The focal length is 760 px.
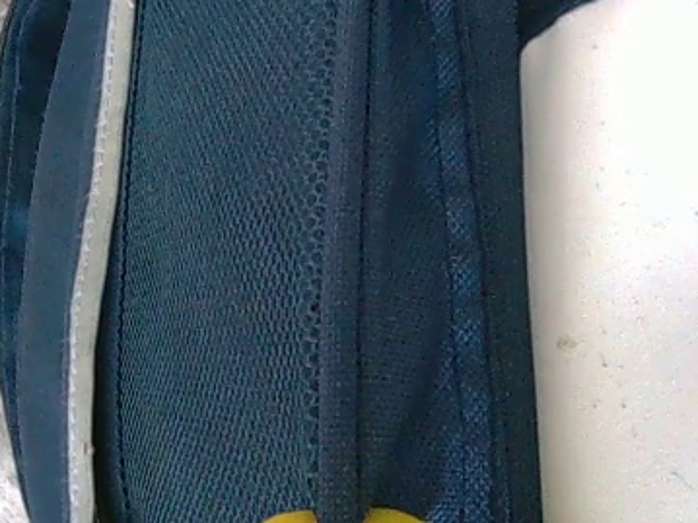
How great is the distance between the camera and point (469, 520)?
122 millimetres

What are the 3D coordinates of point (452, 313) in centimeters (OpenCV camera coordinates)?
(1.7, 0.9, 12.5)

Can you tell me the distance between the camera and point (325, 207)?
0.352ft

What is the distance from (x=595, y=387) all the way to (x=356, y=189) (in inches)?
2.12

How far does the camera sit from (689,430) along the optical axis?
120mm

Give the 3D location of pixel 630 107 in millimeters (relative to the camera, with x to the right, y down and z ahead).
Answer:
(46, -25, 125)

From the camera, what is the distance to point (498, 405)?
0.414 ft

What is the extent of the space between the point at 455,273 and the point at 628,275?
1.10 inches

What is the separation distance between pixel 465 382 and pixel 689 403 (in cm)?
3.5

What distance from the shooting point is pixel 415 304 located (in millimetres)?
117

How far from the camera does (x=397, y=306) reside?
0.114 metres

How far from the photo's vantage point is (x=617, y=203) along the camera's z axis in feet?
0.413

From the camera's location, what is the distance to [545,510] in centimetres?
13.2

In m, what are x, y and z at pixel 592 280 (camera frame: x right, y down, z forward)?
(0.040, 0.003, 0.127)

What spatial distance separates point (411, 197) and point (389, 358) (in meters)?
0.026

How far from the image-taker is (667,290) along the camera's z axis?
0.399ft
